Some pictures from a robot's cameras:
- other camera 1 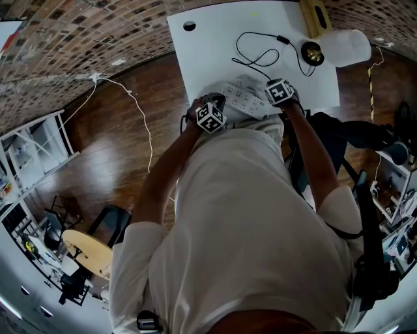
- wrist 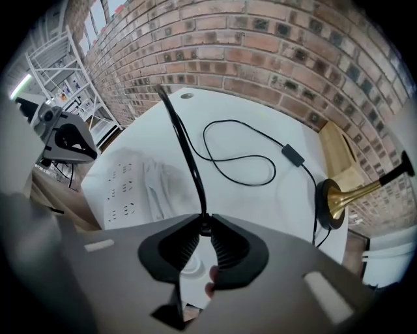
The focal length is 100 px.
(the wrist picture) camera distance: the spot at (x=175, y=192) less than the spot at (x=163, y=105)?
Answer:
yes
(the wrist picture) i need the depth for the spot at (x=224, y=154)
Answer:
21.3 cm
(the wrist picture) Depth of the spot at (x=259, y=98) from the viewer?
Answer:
32.2 cm
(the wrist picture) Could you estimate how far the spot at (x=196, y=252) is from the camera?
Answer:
12.3 cm
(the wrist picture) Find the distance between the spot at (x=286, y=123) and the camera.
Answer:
28.0 cm
